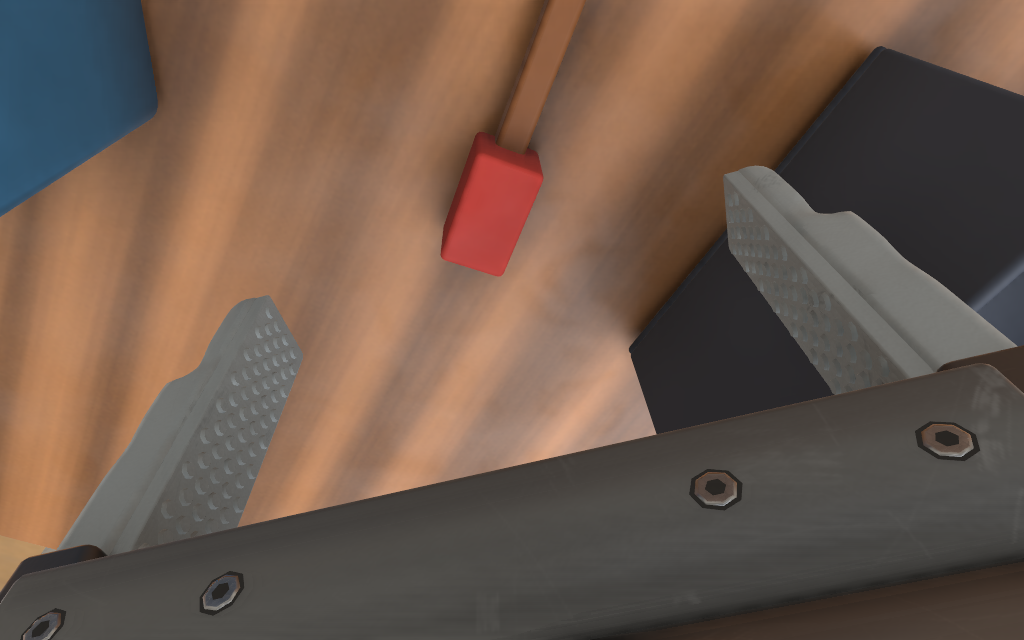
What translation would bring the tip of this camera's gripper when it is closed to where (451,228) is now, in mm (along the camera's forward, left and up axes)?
(44, 16, 17)

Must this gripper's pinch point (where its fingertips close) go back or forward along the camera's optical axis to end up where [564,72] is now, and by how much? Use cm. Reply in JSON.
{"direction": "forward", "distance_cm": 4.2}

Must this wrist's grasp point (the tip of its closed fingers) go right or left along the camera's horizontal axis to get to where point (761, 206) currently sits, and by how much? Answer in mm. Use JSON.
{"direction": "right", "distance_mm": 53}

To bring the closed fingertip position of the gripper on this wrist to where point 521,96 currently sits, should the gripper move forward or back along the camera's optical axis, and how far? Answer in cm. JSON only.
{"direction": "forward", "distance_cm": 3.5}

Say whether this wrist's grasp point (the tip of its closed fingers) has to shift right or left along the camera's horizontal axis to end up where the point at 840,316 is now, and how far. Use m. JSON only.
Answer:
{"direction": "right", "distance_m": 0.054}

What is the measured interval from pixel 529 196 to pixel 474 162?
0.020 m

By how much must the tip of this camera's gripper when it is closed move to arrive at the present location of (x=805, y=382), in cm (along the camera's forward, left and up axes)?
(0.7, -7.8, -2.8)

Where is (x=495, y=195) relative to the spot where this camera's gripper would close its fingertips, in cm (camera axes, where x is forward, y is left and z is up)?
(3.8, 0.2, 2.6)

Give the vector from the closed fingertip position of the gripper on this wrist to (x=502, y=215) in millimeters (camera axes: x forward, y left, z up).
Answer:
(42, 0, 21)

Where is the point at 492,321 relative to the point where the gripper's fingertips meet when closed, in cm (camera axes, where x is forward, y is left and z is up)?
(9.3, 0.4, -1.3)

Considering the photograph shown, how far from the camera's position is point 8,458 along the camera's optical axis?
0.899 ft

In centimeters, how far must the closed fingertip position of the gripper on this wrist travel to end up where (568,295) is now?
9.1

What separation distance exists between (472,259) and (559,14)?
7.6 centimetres

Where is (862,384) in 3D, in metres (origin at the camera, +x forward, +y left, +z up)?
(0.092, -0.052, -0.010)

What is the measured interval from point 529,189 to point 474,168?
0.058 ft

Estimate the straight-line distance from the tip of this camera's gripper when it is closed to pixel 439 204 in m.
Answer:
0.074

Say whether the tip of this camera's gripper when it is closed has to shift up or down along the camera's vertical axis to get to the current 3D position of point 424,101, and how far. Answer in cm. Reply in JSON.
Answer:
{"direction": "up", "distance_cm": 5.7}

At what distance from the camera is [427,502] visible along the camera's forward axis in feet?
0.218

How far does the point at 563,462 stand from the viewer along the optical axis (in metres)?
0.066

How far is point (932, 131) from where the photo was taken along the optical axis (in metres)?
0.156
